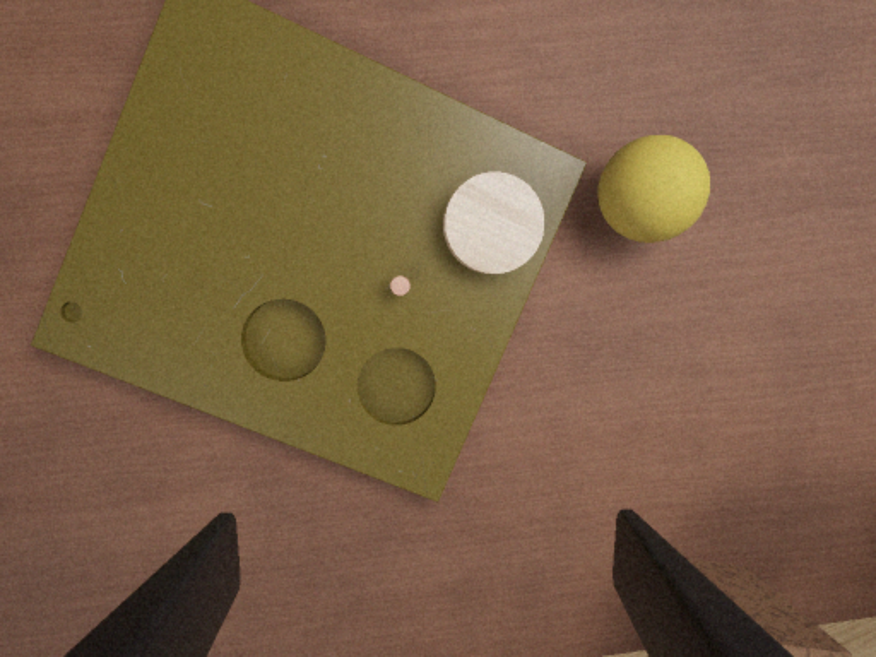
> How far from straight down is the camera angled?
approximately 7°
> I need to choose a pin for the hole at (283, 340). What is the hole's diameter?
approximately 3.1 cm
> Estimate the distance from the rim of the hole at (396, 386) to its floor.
approximately 0.5 cm
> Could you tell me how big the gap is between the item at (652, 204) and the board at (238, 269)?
approximately 0.7 cm
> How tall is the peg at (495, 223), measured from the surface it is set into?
approximately 0.9 cm
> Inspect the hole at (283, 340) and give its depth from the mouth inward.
approximately 0.7 cm
